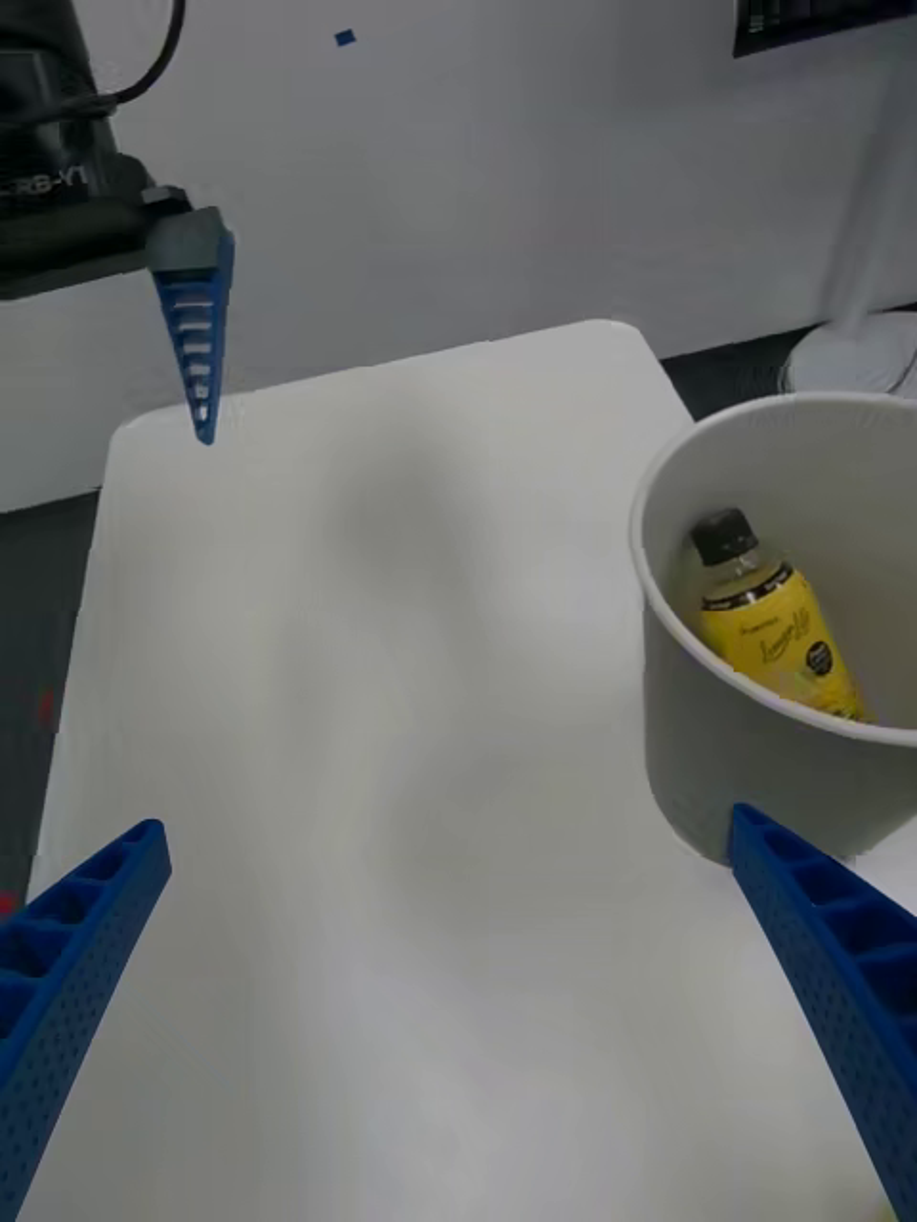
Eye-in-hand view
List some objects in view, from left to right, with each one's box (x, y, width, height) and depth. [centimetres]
white stand: [19, 323, 862, 899], 47.0 cm
white bucket: [630, 393, 287, 468], 42.6 cm
yellow bottle: [692, 508, 175, 212], 40.6 cm
white stand: [783, 21, 134, 378], 188.0 cm

